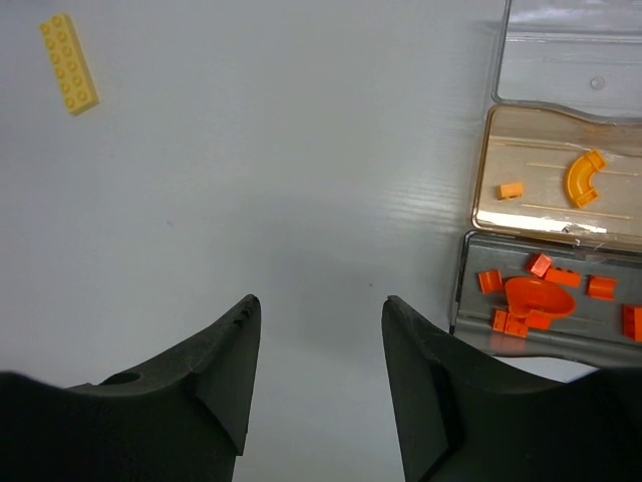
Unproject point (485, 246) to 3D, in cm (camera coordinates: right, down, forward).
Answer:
(12.6, 0.2, 31.2)

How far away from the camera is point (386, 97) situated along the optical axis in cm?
32.7

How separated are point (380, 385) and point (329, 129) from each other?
0.732 feet

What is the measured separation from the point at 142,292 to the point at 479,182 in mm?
323

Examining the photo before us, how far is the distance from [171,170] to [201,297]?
0.125 metres

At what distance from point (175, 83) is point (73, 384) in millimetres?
327

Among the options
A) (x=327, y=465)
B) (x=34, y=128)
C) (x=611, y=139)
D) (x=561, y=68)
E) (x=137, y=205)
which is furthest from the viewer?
(x=34, y=128)

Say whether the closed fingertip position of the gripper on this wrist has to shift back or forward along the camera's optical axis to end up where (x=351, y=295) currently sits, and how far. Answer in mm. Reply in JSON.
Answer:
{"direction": "forward", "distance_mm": 191}

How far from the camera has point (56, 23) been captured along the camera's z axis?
389mm

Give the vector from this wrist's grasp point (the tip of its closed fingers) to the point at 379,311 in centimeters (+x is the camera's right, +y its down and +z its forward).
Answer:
(4.8, 3.4, 18.6)

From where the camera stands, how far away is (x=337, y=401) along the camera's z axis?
0.346 m

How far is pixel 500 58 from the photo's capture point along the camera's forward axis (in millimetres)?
292

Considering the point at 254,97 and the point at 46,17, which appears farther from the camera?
the point at 46,17

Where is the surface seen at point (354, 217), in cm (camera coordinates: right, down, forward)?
(2.4, -2.2, 33.6)

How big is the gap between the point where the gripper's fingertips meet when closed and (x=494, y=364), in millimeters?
75

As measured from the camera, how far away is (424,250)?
324 mm

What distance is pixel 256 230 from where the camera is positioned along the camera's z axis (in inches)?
14.09

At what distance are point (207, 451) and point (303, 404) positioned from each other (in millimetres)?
294

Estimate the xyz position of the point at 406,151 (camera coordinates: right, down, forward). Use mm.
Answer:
(67, -76, 324)

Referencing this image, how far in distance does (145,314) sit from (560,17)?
439 mm

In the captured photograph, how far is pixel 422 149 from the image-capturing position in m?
0.321

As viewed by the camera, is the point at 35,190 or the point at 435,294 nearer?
the point at 435,294

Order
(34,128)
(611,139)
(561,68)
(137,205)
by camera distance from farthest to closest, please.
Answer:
1. (34,128)
2. (137,205)
3. (561,68)
4. (611,139)

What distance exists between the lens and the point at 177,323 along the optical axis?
38.0cm

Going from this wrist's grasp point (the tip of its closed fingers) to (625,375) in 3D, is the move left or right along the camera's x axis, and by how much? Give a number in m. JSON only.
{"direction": "right", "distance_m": 0.028}

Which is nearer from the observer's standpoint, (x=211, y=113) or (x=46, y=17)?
(x=211, y=113)

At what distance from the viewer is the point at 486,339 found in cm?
30.1
